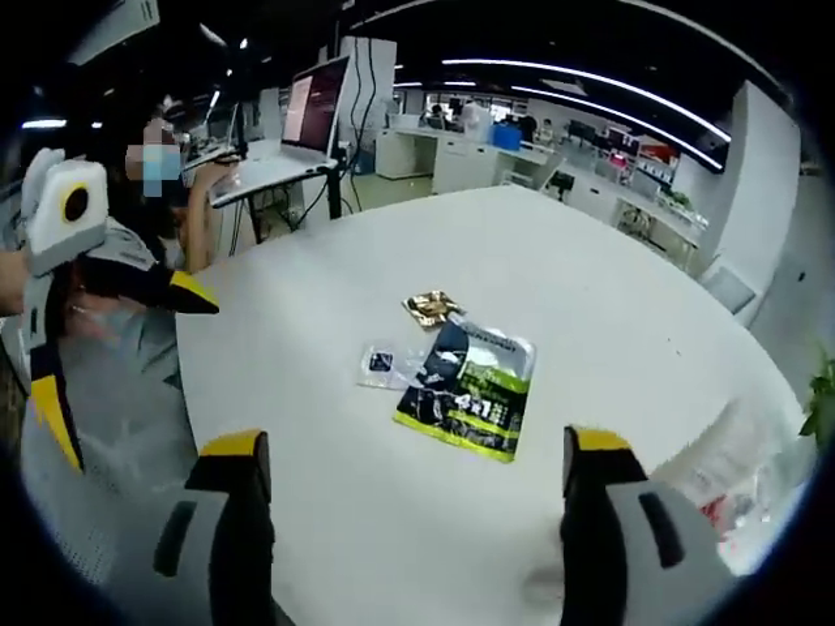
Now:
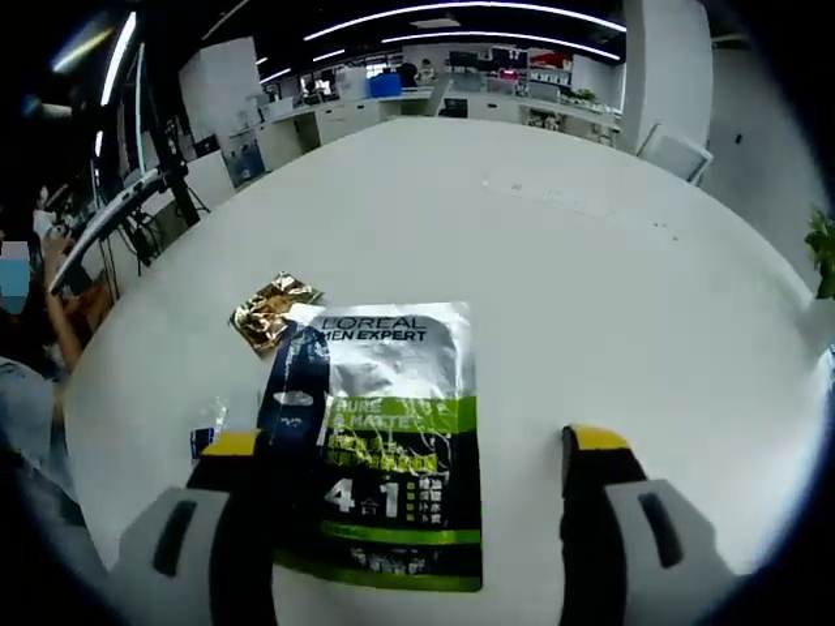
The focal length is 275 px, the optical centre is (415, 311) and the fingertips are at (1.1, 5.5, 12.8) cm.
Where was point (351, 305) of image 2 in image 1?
[481, 324]
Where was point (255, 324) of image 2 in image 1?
[423, 312]
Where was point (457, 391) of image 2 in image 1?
[523, 377]
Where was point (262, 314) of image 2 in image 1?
[428, 309]
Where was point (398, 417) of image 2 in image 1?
[495, 377]
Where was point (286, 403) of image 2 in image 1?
[443, 357]
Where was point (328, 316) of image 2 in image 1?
[469, 324]
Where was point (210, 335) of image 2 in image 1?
[379, 305]
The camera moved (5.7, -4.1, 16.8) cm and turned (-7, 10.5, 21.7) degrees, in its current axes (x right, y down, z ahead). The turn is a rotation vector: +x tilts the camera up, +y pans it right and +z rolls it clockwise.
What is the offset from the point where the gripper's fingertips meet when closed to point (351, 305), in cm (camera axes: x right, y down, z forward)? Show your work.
Same point in image 1: (481, 324)
Lens distortion: small
Without the rotation = (481, 324) rotated by (7, -10.5, -21.7) degrees = (425, 276)
Disparity in x = 425 - 351 = 74 px
Pixels from centre = 425 - 415 = 10 px
Depth = (focal length × move right - pixels from centre × move ahead) / disparity = (275 × 5.7 - 10 × 16.8) / 74 = (1567.5 - 168) / 74 = 1399.5 / 74 = 18.9 cm
Right of the camera = (x - centre x) × depth / focal length = (351 - 415) × 18.9 / 275 = -4.4 cm
Down from the camera = (y - centre y) × depth / focal length = (305 - 311) × 18.9 / 275 = -0.4 cm
Offset = (right, down, depth) - fingertips = (-4.4, -0.4, 18.9) - (1.1, 5.5, 12.8) = (-5.5, -5.9, 6.1) cm
Is that point where the fingertips would close? no
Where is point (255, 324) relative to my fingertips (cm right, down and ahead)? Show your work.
Same point in image 1: (423, 312)
Lens distortion: too large to triangulate
Depth by eye ≈ 17.8 cm
Right of the camera ≈ -11.9 cm
Down from the camera ≈ 1.0 cm
Offset = (right, down, depth) - fingertips = (-11.9, 1.0, 17.8) - (1.1, 5.5, 12.8) = (-13.0, -4.5, 5.0) cm
Is that point where the fingertips would close? no
